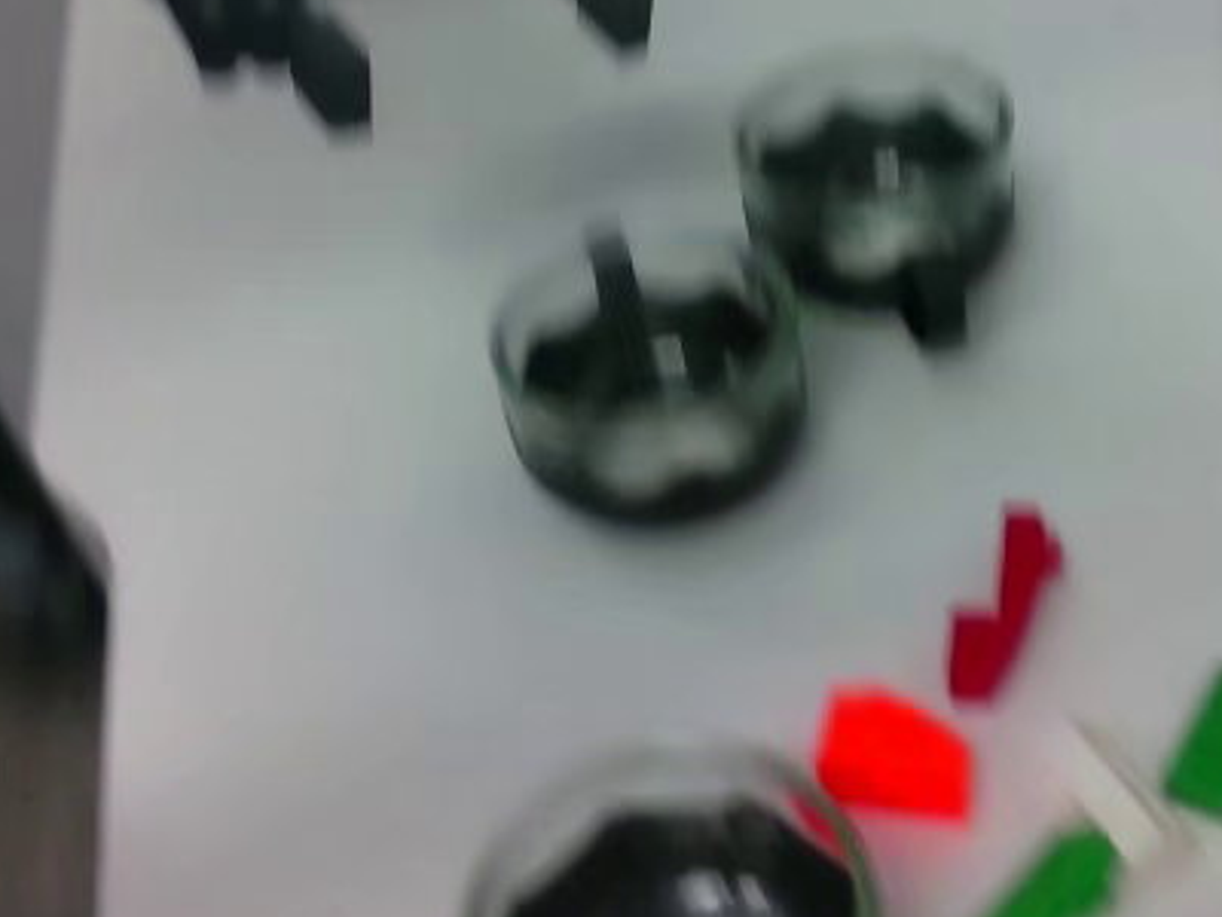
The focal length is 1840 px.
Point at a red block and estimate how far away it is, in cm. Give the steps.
Pixel: (890, 756)
Edges: (818, 739), (969, 763)
Size in pixels = √((969 − 818)² + (763 − 739)²) = 153 px
Real size ≈ 3.3 cm
Distance = focal length × real size / size in pixels = 1840 × 3.3 / 153 = 39.7 cm
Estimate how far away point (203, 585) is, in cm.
47.0
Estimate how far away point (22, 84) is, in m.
0.915
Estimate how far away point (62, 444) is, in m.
0.519
